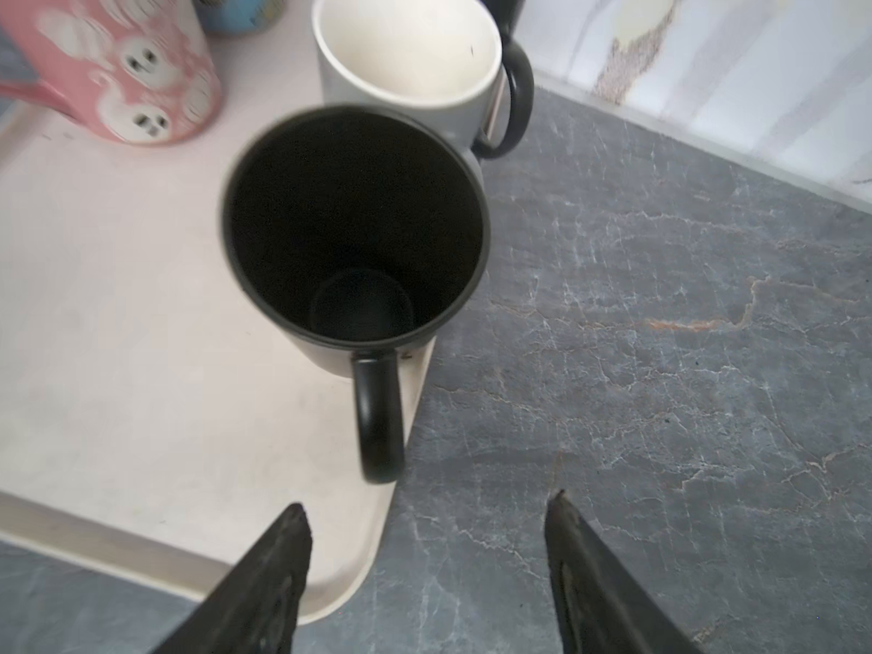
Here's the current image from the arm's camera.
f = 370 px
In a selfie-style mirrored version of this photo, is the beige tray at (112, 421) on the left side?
no
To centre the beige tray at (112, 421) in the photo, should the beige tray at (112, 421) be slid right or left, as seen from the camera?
right
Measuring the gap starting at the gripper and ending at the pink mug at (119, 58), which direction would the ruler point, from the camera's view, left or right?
left
